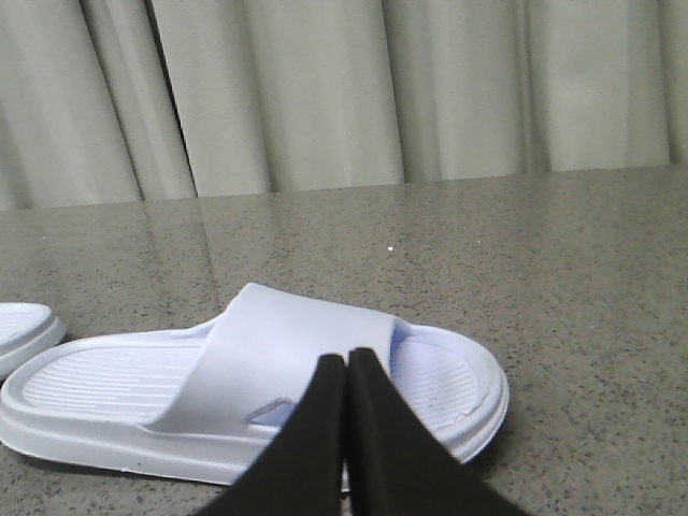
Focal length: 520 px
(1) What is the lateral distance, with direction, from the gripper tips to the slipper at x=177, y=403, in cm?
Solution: 7 cm to the left or so.
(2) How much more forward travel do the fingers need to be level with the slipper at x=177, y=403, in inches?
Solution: That'd be 3 in.
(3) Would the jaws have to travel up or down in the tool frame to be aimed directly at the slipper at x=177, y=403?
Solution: It's down in the gripper's frame.
